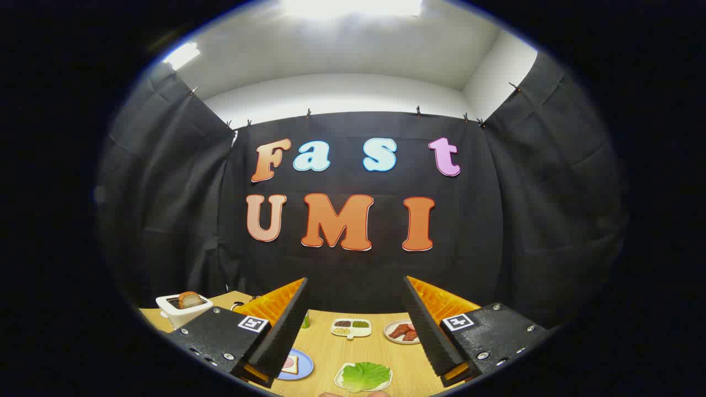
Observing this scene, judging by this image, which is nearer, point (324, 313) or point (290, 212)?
point (324, 313)

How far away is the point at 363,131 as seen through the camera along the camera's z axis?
1.050 m

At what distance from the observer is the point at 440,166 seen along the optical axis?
0.940m

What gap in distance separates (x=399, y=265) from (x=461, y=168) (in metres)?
0.727

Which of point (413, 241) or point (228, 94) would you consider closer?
point (413, 241)

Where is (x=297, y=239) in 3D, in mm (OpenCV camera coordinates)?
(-332, 213, 938)

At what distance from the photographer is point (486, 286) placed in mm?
749

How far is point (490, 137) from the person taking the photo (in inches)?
35.47

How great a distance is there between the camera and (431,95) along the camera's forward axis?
159.7 centimetres

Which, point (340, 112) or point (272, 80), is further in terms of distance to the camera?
point (272, 80)

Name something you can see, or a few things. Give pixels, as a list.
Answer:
- toaster [182, 314]
- wooden table [325, 344]
- blue plate [302, 368]

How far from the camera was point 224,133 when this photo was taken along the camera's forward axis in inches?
43.59

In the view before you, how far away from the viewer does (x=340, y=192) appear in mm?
967

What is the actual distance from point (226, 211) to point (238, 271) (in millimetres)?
491

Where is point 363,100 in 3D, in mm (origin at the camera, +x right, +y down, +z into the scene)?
(57, -1227, 1551)

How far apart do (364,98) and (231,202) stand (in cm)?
165.7

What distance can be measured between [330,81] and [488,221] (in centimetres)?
226.7

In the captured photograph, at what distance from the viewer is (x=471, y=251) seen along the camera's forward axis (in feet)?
2.660
